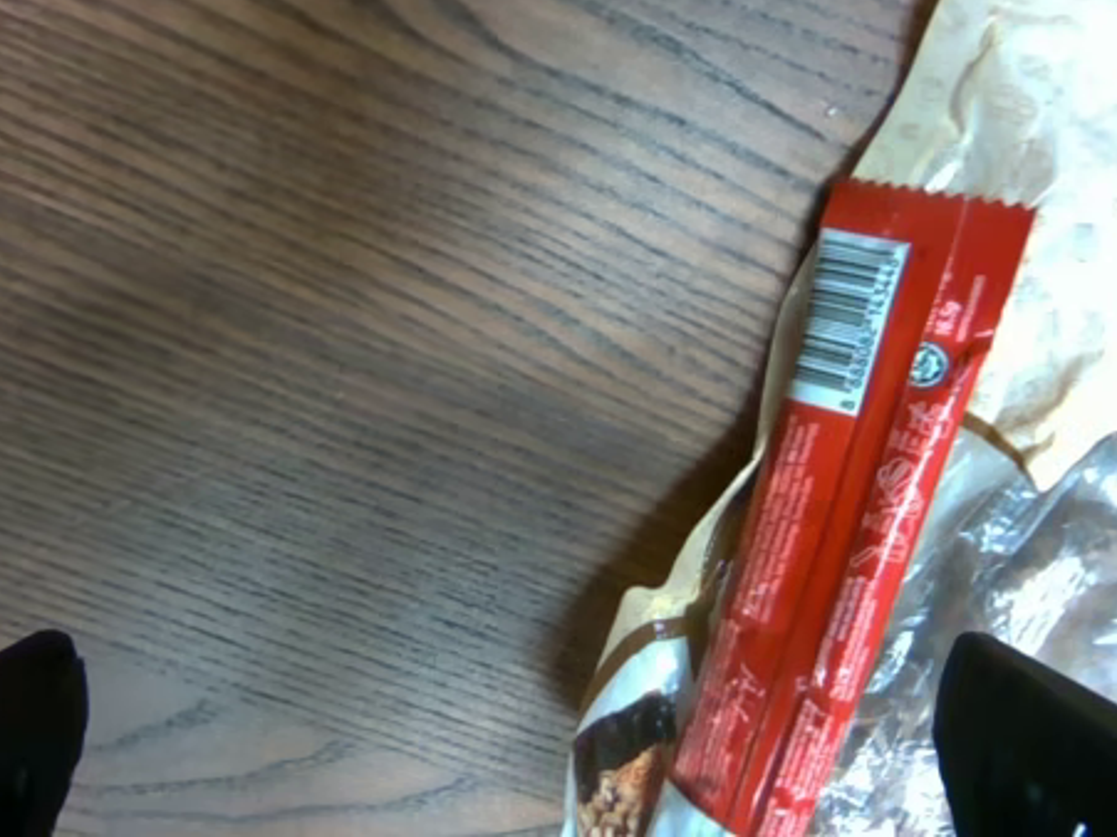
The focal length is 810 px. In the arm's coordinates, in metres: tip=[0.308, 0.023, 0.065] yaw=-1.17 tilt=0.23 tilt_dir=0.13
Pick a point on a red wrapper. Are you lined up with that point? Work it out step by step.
Red wrapper: pixel (920, 251)
Going straight down, the gripper lands at: (474, 472)
Error right in the image ≈ 0.078 m
Error up in the image ≈ 0.047 m
Image right, in the arm's axes = (cos(yaw), sin(yaw)) = (cos(-1.17), sin(-1.17)) = (0.390, -0.921)
Image up, in the arm's axes = (-sin(yaw), cos(yaw)) = (0.921, 0.390)
Move = error right * image right + error up * image up = 0.078 * (0.390, -0.921) + 0.047 * (0.921, 0.390) = (0.074, -0.054) m
New position = tip + move = (0.308, 0.023) + (0.074, -0.054) = (0.382, -0.031) m
Length of the move = sqrt(0.074^2 + (-0.054)^2) = 0.092 m
Lined up (within 0.02 m)? 0.092 >= 0.02, so no
